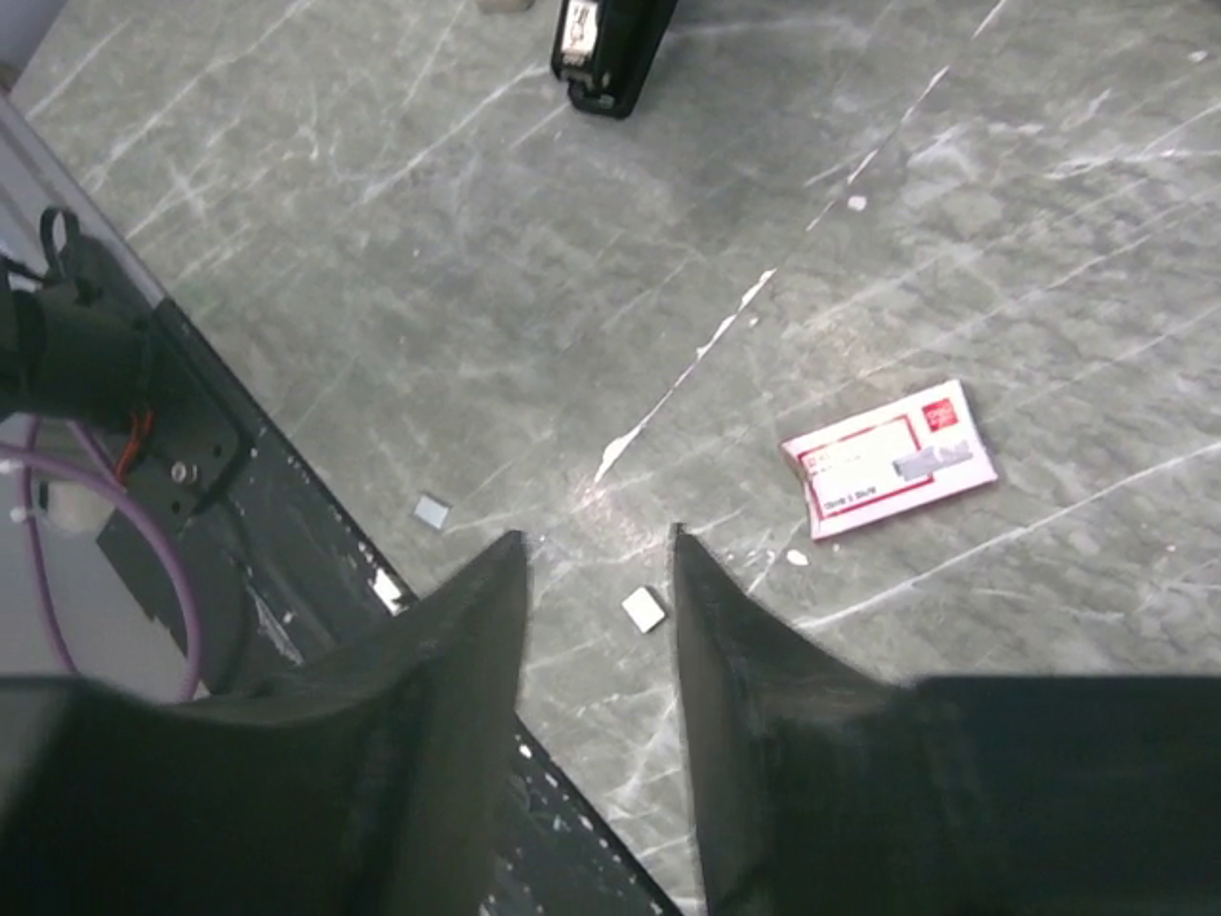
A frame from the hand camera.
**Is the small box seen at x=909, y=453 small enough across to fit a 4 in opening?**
Yes

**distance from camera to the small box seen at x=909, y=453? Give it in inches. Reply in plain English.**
The camera is 11 in from the small box seen at x=909, y=453.

